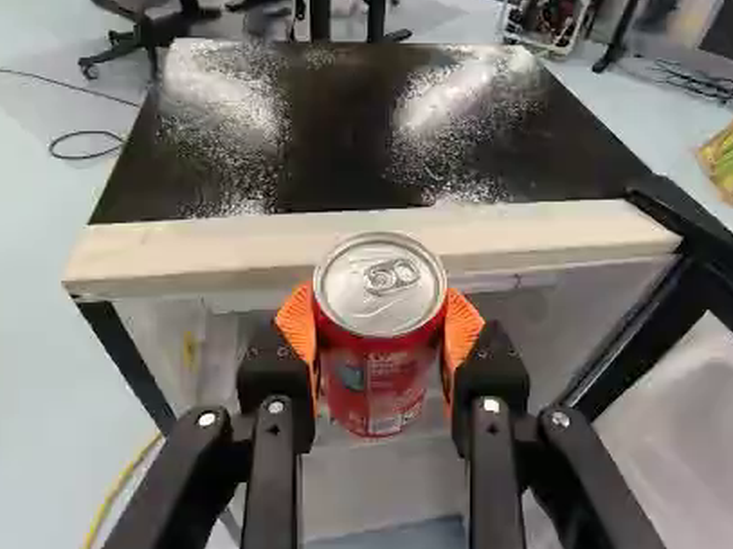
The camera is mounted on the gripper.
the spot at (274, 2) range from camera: 296.5 cm
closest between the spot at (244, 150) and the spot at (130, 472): The spot at (244, 150)
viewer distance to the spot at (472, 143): 40.2 cm
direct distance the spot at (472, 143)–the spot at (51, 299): 124.6 cm
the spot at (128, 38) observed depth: 217.0 cm
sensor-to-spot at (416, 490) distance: 86.7 cm
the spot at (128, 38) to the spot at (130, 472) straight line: 218.2 cm
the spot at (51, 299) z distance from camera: 119.1 cm
